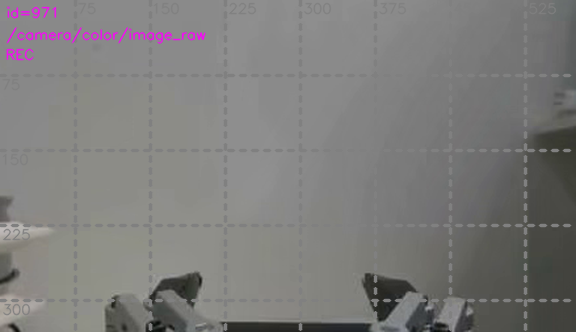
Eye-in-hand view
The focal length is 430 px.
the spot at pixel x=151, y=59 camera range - 679mm
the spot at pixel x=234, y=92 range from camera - 688mm
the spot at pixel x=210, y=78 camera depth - 686mm
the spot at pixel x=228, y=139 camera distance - 681mm
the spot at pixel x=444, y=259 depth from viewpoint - 706mm
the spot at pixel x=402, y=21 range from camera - 726mm
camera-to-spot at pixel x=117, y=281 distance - 648mm
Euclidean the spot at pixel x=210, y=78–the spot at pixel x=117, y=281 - 352mm
